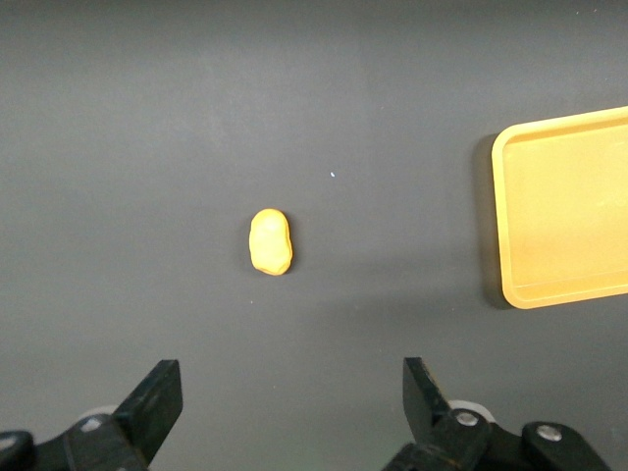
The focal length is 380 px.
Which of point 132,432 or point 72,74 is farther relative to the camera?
point 72,74

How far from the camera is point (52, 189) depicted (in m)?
0.547

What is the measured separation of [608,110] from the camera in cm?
50.6

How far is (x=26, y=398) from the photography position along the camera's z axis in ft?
1.974

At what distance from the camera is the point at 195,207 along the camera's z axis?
1.813 feet

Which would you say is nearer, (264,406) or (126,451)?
(126,451)

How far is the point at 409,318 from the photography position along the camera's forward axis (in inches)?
22.91

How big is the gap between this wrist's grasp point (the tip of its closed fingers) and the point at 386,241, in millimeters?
417

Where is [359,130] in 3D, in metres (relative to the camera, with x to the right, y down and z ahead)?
(0.060, -0.153, 0.535)

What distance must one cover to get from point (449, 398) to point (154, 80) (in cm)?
65.0

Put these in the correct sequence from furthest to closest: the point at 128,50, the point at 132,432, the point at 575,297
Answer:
the point at 575,297 → the point at 128,50 → the point at 132,432

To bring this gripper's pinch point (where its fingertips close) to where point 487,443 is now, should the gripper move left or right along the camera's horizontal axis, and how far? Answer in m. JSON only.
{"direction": "right", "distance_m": 0.054}

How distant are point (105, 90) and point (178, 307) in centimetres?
32.6

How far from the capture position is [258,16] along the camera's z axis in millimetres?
510

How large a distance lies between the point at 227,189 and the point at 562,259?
19.91 inches

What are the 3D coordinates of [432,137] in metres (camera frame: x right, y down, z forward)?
(0.163, -0.144, 0.537)

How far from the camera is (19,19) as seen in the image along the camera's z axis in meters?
0.510

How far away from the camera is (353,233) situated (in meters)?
0.560

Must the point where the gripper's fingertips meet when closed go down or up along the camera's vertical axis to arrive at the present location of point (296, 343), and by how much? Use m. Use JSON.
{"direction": "down", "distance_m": 0.099}

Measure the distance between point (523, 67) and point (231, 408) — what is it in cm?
66.8

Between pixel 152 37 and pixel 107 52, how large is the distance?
0.216ft

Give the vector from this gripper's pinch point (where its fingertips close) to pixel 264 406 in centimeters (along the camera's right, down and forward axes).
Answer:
(-7.4, 20.5, 44.2)

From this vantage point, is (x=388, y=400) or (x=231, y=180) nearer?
(x=231, y=180)

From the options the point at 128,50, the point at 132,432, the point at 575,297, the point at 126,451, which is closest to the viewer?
the point at 126,451

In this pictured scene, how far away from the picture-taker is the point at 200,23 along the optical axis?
20.12 inches

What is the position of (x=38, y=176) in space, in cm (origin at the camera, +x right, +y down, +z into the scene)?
(-40.1, -9.2, 54.3)

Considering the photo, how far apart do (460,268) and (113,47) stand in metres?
0.583
